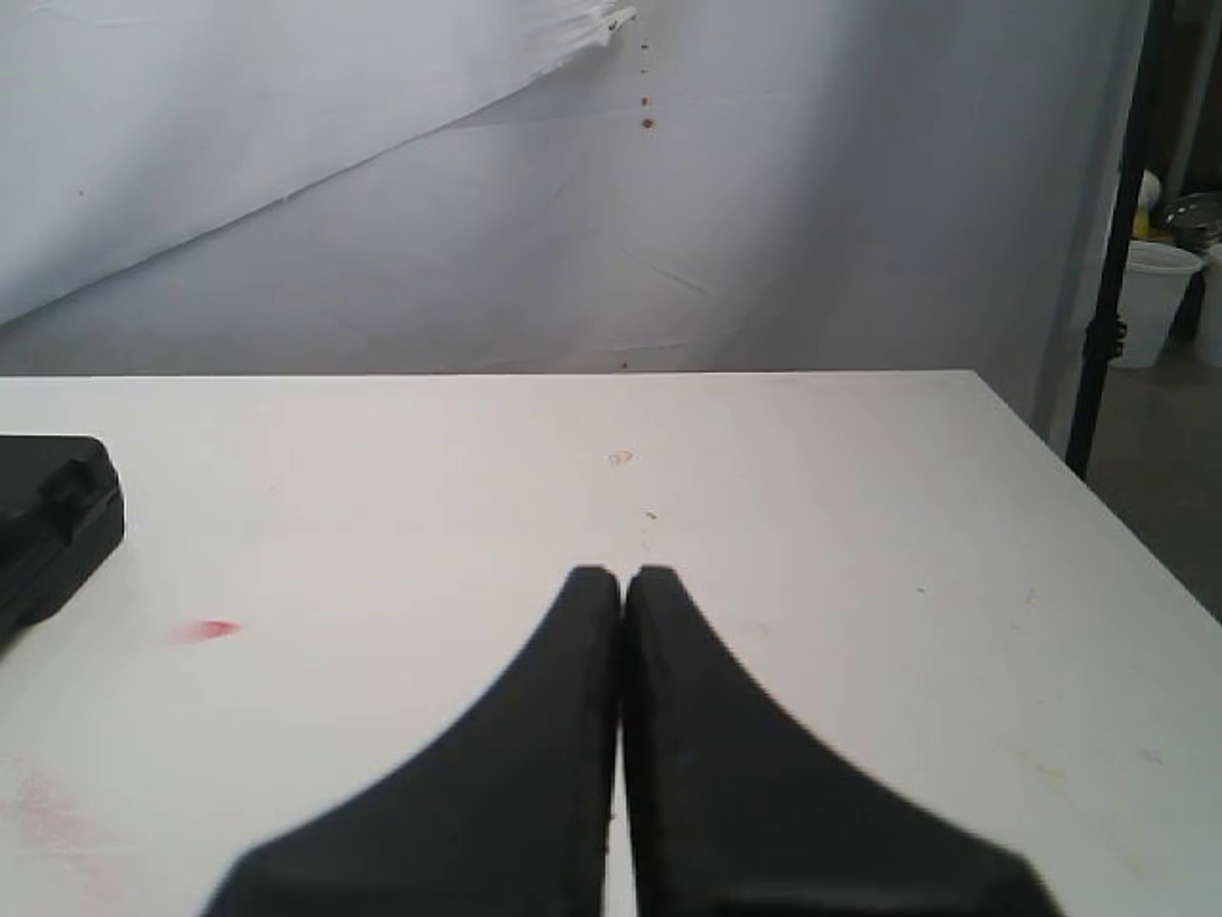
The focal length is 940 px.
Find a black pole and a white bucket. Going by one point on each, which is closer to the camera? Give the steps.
Black pole: pixel (1104, 333), depth ≈ 95.4 cm
White bucket: pixel (1159, 268), depth ≈ 262.3 cm
Compare the depths: 95.4 < 262.3
Closer to the camera: black pole
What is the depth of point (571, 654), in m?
0.092
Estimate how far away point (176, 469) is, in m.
0.567
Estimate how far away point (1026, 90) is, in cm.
91.7
